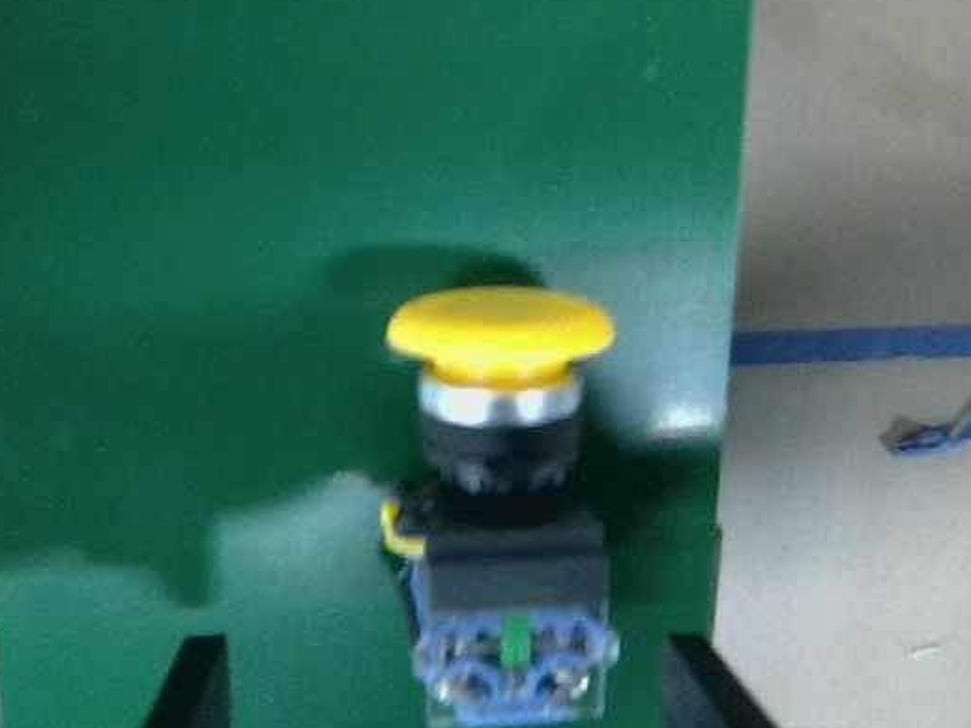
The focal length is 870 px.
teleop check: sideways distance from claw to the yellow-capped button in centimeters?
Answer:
Right by 0.8 cm.
